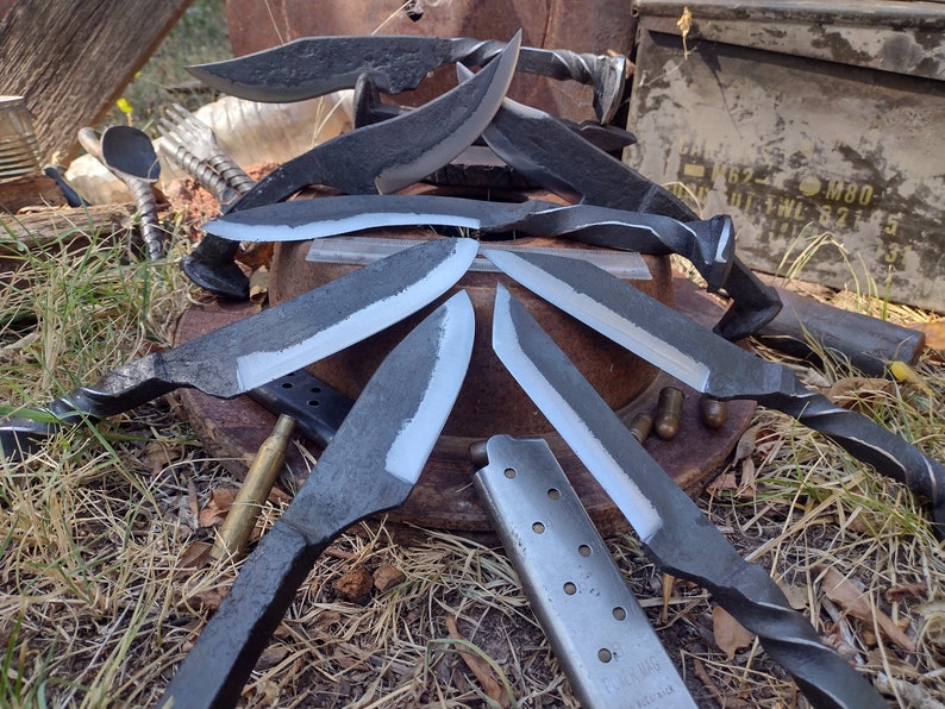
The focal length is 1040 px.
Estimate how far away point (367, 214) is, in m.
0.49
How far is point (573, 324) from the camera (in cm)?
47.3
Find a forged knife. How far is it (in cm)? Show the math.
Location: (492, 220)
Edge pixels: (206, 224), (731, 238)
Apparent span = √((731 - 206)² + (238 - 224)²) = 525 px
True span ≈ 24.9 cm
Distance = focal length × true span / apparent span = 1040 × 24.9 / 525 = 49.3 cm
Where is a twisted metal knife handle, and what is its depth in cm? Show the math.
Location: (763, 614)
Edge pixels: (661, 533), (865, 707)
Apparent span = √((865 - 661)² + (707 - 533)²) = 268 px
True span ≈ 10.0 cm
Distance = focal length × true span / apparent span = 1040 × 10.0 / 268 = 38.8 cm
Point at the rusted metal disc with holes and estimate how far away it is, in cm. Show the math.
Location: (476, 399)
Edge pixels: (181, 394), (748, 413)
Apparent span = √((748 - 181)² + (413 - 394)²) = 567 px
True span ≈ 26.5 cm
Distance = focal length × true span / apparent span = 1040 × 26.5 / 567 = 48.6 cm
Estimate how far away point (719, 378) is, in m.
0.46
